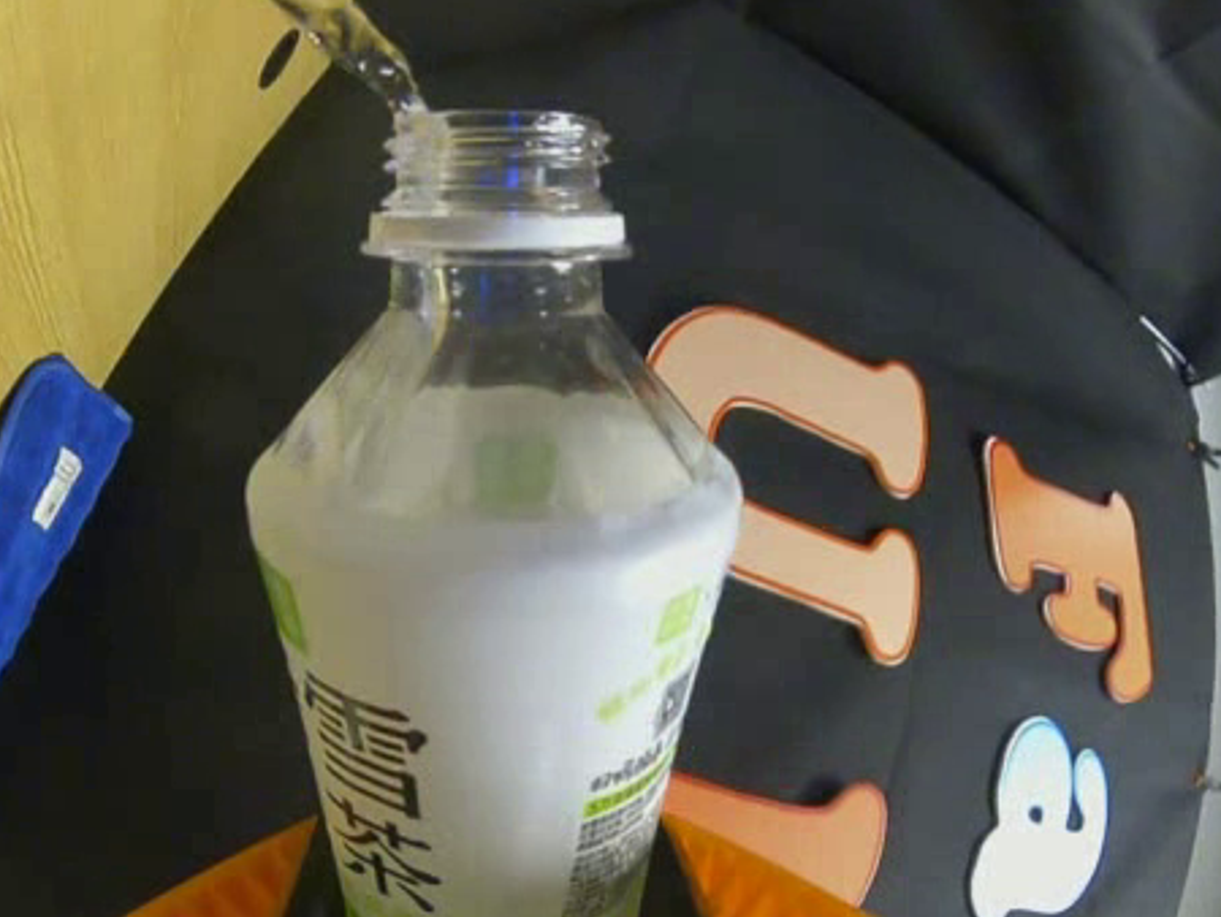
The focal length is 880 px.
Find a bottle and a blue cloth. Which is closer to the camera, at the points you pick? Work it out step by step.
Bottle: pixel (492, 492), depth ≈ 7.5 cm
Blue cloth: pixel (58, 438), depth ≈ 44.3 cm
Depths: 7.5 < 44.3
Answer: bottle
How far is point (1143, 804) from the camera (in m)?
0.72
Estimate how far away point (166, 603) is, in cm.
50.4
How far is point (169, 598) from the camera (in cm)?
50.6
